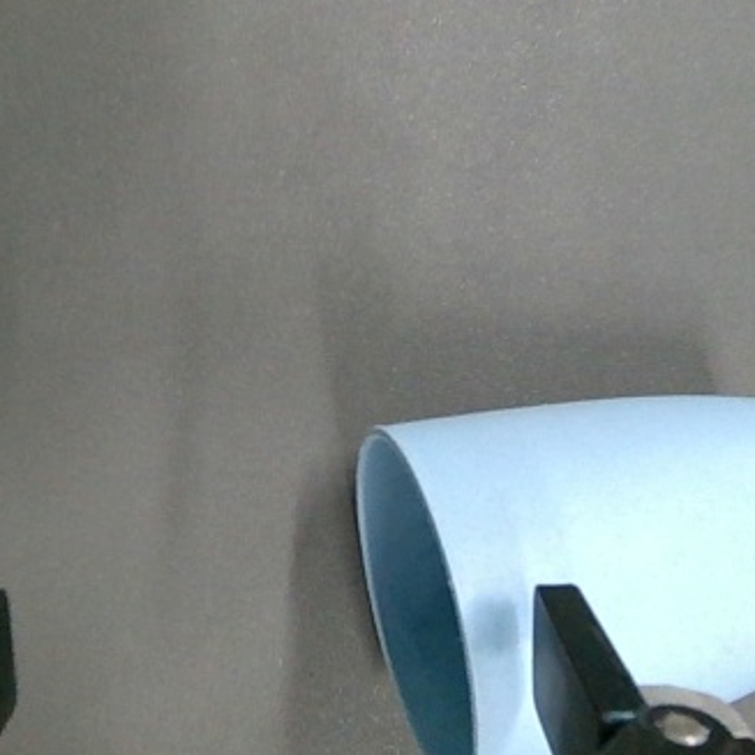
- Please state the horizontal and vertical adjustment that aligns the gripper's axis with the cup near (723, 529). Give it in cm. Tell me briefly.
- Go 8.7 cm right and 1.7 cm up.
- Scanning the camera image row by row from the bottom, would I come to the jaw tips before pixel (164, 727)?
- No.
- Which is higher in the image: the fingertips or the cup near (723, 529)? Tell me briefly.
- In the image, the cup near (723, 529) appears higher than the fingertips.
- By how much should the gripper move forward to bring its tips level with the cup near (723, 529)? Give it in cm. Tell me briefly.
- Roughly 1.3 cm ahead of the tips.
